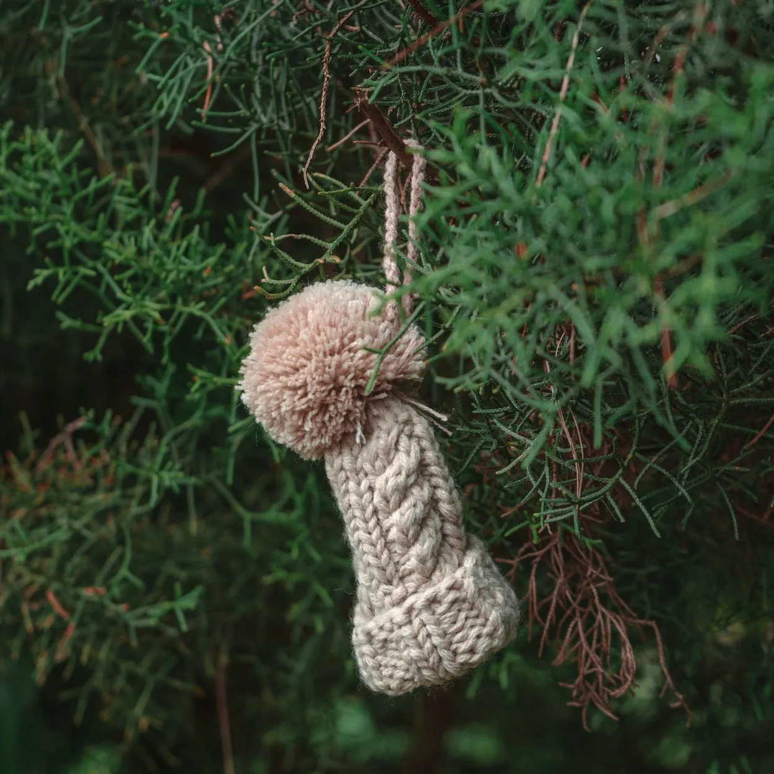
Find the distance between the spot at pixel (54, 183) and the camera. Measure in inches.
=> About 20.0 in.
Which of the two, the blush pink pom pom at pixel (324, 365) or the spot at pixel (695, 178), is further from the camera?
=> The blush pink pom pom at pixel (324, 365) is farther.
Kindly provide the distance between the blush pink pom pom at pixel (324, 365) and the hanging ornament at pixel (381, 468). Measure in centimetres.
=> 3.6 cm
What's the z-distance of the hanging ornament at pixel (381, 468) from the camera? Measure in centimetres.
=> I'd estimate 37.1 cm.
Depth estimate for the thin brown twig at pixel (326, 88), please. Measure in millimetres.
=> About 381 mm from the camera.
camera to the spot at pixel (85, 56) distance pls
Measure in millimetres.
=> About 569 mm from the camera.
